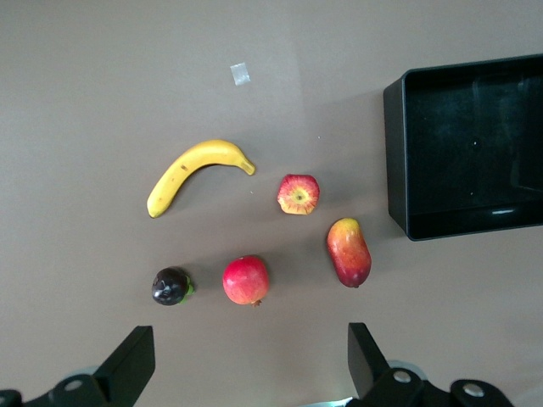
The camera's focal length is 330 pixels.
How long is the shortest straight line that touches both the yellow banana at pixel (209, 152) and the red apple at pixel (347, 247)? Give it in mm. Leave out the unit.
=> 157
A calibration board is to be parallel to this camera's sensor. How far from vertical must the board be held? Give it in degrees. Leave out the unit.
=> 77
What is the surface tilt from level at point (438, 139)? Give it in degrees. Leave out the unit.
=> 1
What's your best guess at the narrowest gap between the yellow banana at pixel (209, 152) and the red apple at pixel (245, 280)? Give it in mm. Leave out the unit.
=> 126
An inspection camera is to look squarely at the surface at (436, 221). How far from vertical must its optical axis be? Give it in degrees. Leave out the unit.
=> 87
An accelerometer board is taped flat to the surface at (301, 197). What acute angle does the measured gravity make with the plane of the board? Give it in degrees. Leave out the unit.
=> 83
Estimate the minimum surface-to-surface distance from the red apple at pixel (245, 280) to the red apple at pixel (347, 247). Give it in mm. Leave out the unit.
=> 108
